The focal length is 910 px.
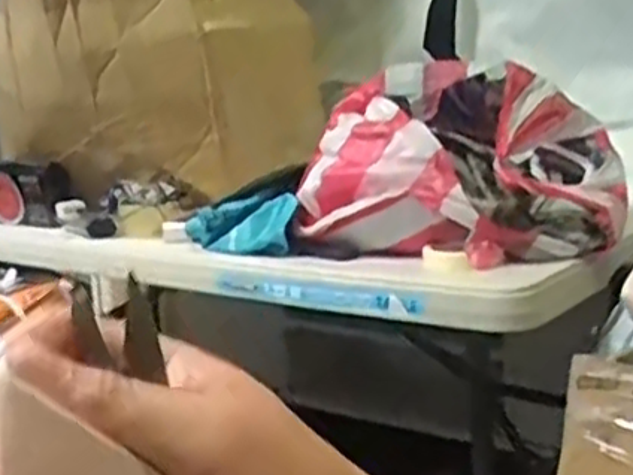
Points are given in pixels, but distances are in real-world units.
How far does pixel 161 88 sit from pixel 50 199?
0.26 m

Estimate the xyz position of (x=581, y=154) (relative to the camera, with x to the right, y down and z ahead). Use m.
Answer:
(0.312, -0.098, 1.092)

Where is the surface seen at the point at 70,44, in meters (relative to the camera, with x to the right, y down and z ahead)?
(-0.371, -0.292, 1.355)

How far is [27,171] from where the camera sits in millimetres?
1472

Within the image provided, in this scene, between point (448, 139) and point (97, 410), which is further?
point (448, 139)

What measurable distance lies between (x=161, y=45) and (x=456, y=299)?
680mm

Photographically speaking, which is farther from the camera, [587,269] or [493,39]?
[493,39]

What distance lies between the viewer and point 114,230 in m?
1.34

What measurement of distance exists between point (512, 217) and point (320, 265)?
0.768 ft

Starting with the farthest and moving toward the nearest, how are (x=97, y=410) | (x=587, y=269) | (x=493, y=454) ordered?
(x=493, y=454) > (x=587, y=269) > (x=97, y=410)

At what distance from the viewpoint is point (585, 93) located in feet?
5.20

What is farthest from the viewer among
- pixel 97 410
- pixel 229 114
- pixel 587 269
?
pixel 229 114

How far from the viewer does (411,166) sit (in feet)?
3.47

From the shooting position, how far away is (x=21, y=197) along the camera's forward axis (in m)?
1.51

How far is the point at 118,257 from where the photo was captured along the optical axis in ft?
4.46

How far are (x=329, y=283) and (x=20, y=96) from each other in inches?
27.43

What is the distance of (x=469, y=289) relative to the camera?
97.0cm

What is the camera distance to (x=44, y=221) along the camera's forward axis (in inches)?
59.98

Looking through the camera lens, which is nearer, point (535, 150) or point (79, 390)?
point (79, 390)

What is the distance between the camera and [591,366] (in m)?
0.62

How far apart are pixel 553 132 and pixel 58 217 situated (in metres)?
0.78

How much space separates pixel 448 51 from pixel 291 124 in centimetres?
33.0

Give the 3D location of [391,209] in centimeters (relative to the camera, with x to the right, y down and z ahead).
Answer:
(8.8, -3.2, 106.9)
